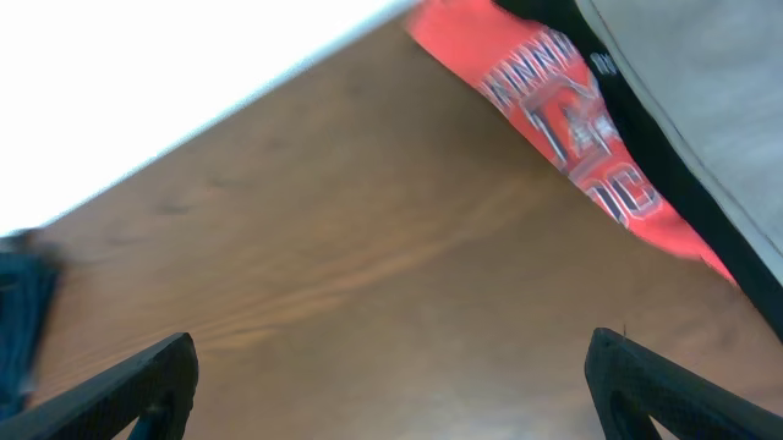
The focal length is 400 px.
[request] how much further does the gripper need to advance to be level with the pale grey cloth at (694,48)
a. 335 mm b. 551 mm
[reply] a.
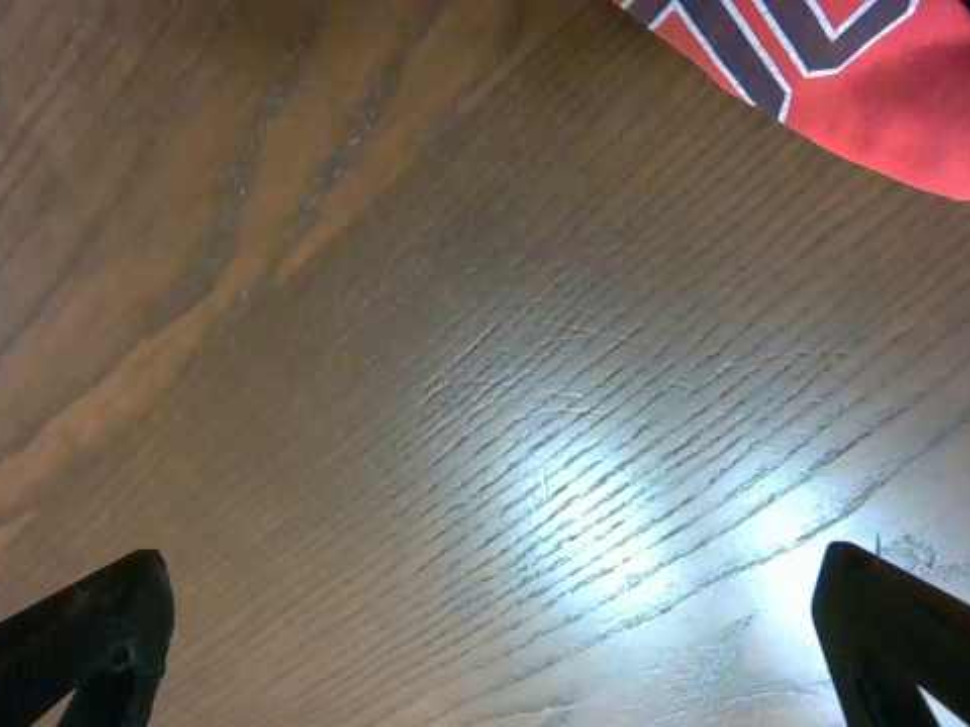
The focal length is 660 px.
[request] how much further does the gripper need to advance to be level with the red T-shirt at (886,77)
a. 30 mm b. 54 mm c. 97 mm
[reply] c.
